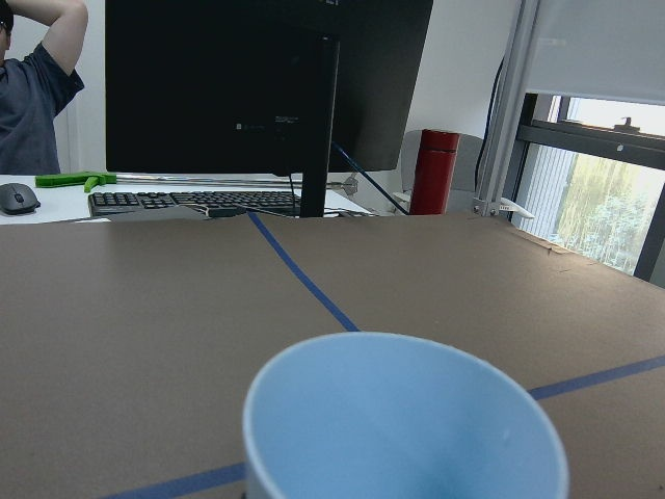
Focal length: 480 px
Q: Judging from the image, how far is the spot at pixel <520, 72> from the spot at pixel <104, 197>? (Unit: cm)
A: I'd say 76.5 centimetres.
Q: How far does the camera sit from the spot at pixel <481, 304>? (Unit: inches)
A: About 17.8 inches.
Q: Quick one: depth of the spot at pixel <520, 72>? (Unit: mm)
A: It's roughly 694 millimetres from the lens.
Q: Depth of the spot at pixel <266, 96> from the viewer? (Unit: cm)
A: 71.5 centimetres, roughly.
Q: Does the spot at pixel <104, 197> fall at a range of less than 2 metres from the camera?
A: yes
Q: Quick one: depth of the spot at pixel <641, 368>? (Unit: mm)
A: Roughly 371 millimetres from the viewpoint.
